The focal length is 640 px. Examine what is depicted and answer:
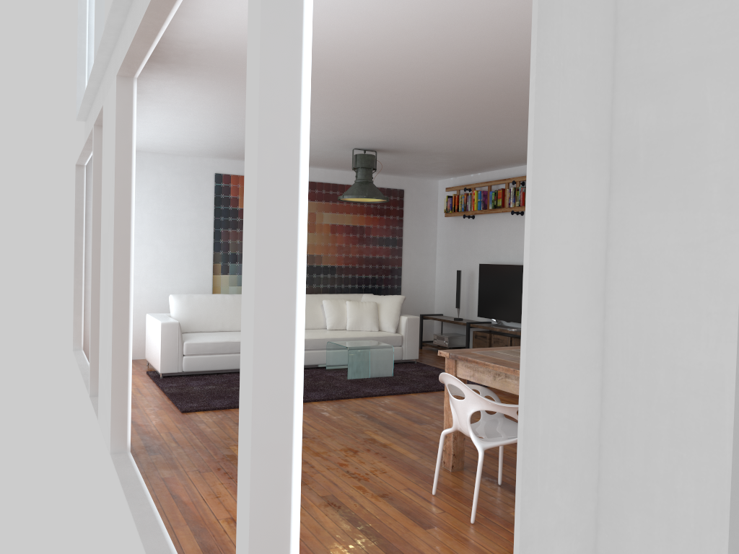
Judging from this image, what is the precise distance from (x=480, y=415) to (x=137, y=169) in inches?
197

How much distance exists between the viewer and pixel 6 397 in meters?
7.81

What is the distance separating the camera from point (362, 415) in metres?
5.29

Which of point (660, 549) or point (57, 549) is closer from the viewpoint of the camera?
point (660, 549)

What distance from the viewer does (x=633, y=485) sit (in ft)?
1.87

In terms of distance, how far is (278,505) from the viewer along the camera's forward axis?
4.20 ft

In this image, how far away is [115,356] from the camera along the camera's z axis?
3.55 m

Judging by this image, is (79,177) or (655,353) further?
(79,177)

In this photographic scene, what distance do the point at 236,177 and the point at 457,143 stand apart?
10.1ft

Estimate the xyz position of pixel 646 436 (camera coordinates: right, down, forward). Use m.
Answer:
(0.24, 0.14, 0.56)

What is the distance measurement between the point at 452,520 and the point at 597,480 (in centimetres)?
279

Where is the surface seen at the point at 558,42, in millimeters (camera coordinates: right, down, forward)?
(165, -205, 557)

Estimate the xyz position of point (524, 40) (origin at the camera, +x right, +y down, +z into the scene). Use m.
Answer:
(0.84, -1.29, 3.49)

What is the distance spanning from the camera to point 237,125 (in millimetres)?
6001

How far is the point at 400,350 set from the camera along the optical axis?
25.5 ft

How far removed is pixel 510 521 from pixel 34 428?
265 inches

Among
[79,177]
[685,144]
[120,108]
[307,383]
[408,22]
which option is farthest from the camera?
[79,177]

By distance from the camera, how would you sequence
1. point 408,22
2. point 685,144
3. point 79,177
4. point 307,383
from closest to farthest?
point 685,144 < point 408,22 < point 307,383 < point 79,177

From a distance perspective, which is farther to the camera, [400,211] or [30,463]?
[400,211]

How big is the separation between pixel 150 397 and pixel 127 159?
113 inches

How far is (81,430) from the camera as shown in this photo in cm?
819

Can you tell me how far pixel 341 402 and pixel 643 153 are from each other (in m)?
5.35

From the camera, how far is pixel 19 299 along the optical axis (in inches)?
325
